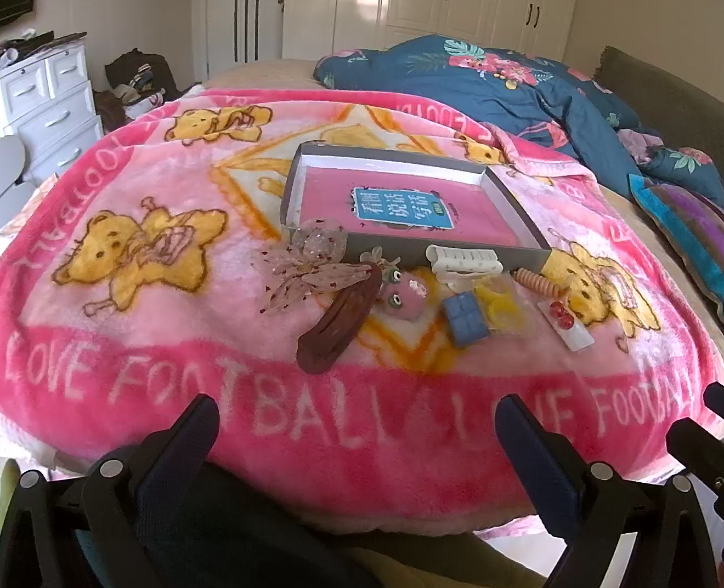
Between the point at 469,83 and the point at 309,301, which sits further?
the point at 469,83

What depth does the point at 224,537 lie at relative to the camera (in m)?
0.139

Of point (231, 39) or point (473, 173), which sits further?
point (231, 39)

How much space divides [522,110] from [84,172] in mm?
909

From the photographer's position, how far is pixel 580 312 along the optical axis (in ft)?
1.093

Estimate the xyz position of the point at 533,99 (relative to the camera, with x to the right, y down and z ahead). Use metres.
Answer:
(0.419, -0.478, 0.648)

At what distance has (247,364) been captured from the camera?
23.8 cm

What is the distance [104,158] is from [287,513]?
0.559 meters

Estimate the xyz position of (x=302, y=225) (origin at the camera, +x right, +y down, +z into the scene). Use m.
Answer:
(-0.054, -0.062, 0.299)

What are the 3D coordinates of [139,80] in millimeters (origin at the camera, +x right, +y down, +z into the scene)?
(-1332, -1315, 1408)

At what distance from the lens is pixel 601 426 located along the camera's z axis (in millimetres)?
241

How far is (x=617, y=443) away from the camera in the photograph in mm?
233

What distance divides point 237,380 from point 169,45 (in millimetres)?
3221

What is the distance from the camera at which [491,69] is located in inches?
24.85

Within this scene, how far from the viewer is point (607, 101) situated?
37.30 inches

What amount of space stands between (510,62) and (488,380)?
801 mm

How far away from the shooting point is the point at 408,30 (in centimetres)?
206.1

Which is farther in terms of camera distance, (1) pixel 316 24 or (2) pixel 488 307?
(1) pixel 316 24

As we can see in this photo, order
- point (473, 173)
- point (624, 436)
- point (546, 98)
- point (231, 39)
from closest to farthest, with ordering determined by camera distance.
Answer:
point (624, 436) < point (473, 173) < point (546, 98) < point (231, 39)

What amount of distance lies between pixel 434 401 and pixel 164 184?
1.481 ft

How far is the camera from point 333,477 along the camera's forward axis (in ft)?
0.671

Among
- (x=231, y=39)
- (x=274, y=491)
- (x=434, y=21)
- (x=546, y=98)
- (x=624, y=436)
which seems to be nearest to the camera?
(x=274, y=491)

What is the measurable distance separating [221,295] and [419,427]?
0.665 feet
